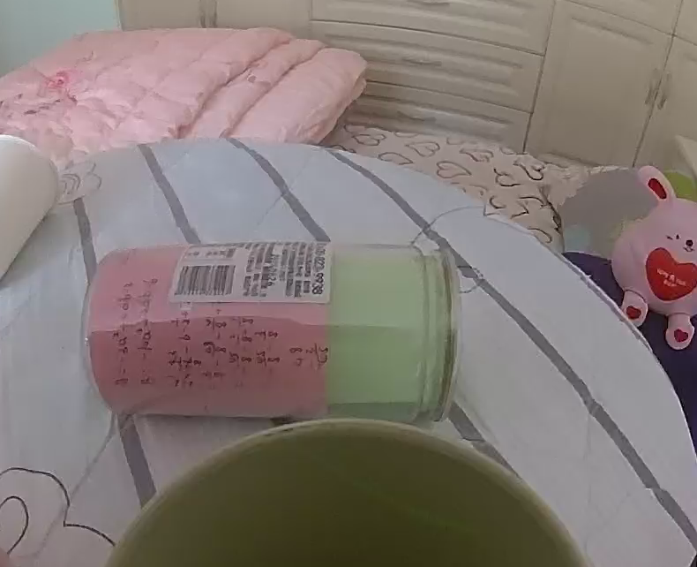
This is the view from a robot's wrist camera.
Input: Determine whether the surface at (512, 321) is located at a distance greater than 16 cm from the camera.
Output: Yes.
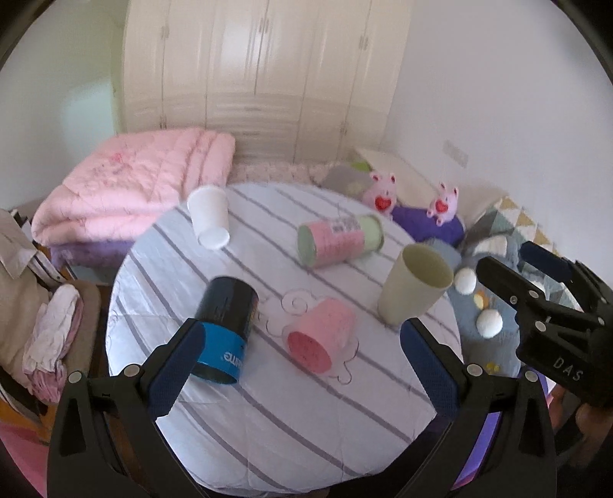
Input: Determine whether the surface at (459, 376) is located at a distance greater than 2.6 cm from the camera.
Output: Yes.
